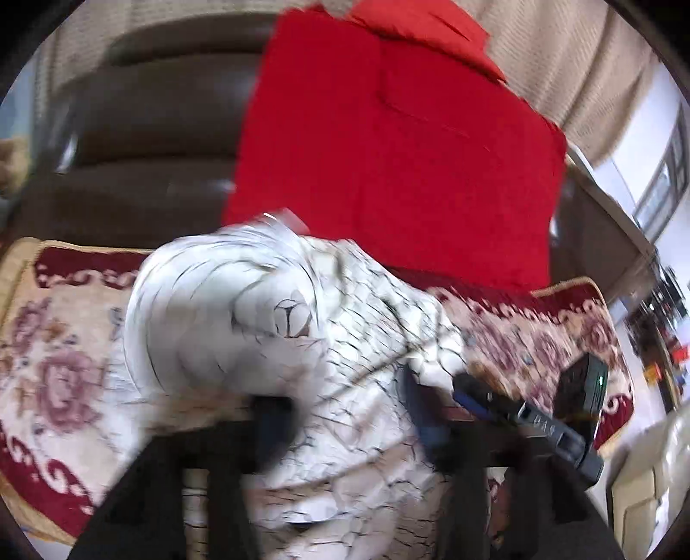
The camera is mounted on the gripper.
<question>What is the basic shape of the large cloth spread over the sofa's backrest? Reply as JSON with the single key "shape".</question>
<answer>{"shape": "rectangle"}</answer>
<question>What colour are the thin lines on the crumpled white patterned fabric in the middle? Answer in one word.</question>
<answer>Black</answer>
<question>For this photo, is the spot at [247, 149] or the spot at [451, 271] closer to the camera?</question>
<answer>spot at [247, 149]</answer>
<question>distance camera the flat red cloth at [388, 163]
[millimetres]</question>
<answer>449</answer>
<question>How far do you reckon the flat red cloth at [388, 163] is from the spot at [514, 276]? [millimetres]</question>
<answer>451</answer>
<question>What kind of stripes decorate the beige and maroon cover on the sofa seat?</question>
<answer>It has flowers, not stripes.</answer>
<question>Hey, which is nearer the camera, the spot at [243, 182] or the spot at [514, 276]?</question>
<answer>spot at [243, 182]</answer>
